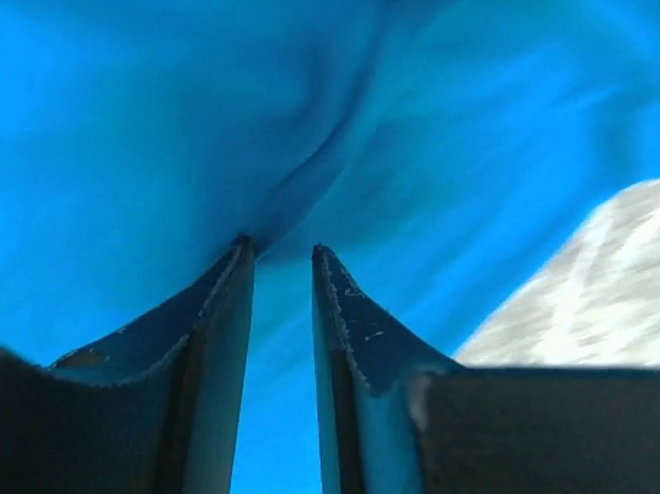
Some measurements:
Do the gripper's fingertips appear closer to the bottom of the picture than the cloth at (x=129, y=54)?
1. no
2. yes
2. yes
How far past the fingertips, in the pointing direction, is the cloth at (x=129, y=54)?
1.8 centimetres
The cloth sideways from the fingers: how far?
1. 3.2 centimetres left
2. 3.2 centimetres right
1. 3.2 centimetres left
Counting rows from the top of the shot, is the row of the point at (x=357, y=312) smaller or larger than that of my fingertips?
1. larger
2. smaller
1. larger
